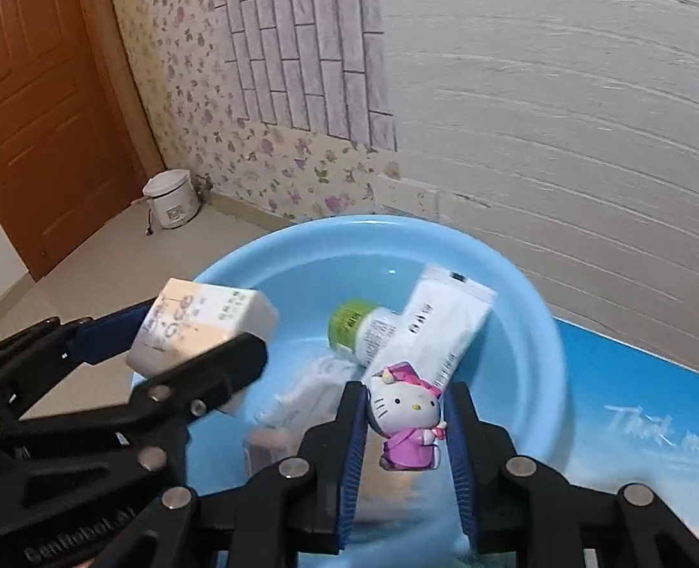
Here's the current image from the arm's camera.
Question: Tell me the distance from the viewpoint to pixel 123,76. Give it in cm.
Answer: 159.4 cm

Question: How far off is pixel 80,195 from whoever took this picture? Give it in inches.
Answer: 69.2 in

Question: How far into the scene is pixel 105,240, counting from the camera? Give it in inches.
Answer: 71.1 in

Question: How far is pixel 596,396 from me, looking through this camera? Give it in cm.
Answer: 25.0 cm

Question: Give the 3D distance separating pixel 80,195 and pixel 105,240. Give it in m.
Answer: 0.314 m

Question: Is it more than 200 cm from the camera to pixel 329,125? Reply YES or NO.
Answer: NO

